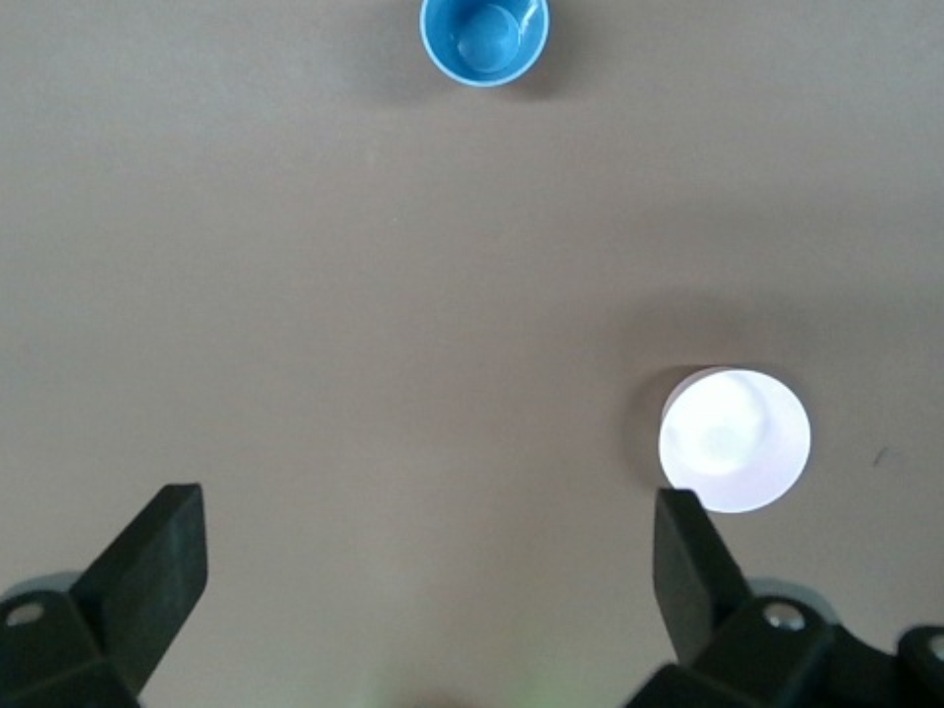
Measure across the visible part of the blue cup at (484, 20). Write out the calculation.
Real size ~ 8.8 cm
Edge pixels: (420, 20), (548, 20)
Size in pixels = 548 - 420 = 128 px
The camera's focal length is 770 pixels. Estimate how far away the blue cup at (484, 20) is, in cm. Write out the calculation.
Distance = focal length * real size / size in pixels = 770 * 8.8 / 128 = 52.9 cm
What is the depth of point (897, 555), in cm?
65.3
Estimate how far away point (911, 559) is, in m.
0.653
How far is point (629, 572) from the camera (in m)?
0.659
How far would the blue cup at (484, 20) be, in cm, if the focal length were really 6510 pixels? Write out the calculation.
Distance = focal length * real size / size in pixels = 6510 * 8.8 / 128 = 447.6 cm
